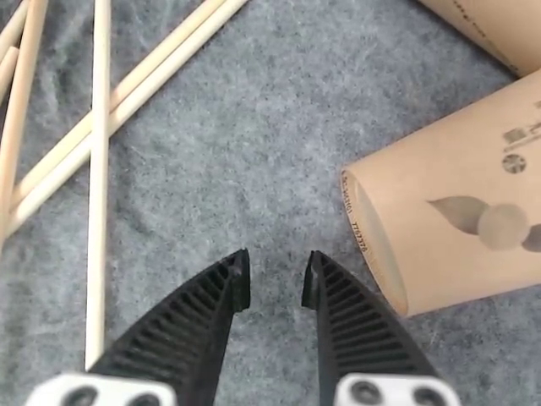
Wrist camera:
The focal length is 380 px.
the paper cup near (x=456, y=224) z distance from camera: 105 mm
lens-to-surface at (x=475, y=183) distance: 105 mm
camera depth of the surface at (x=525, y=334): 157 mm
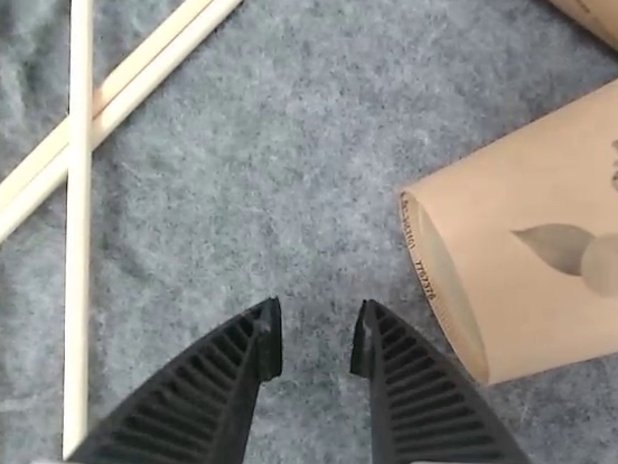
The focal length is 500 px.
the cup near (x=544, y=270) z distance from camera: 104 mm
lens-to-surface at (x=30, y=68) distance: 152 mm
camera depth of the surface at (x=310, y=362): 148 mm
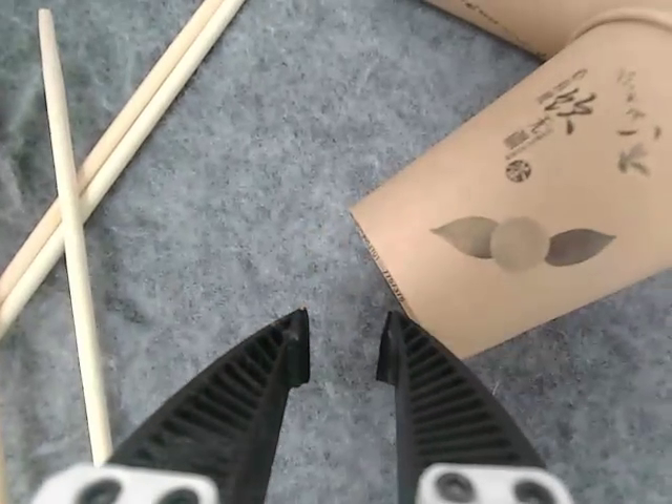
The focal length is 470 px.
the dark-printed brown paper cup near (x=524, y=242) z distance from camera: 111 mm
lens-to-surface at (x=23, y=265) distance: 154 mm
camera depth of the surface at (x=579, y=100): 109 mm
